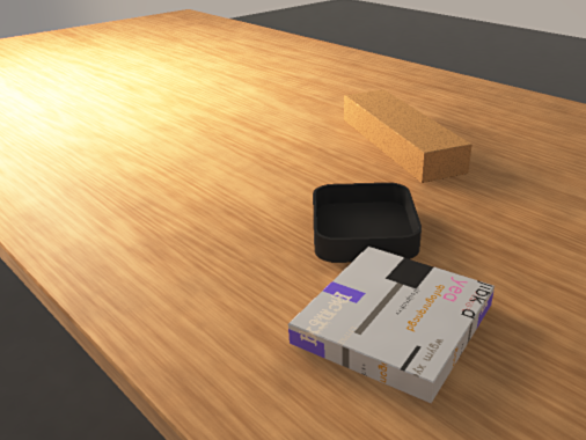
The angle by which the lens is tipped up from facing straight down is 60°.
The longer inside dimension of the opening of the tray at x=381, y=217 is 4 inches.
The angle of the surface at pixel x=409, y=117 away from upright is 90°.
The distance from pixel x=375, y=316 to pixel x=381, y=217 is 8 inches.
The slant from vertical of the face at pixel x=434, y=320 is 90°.
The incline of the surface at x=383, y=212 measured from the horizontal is 0°.
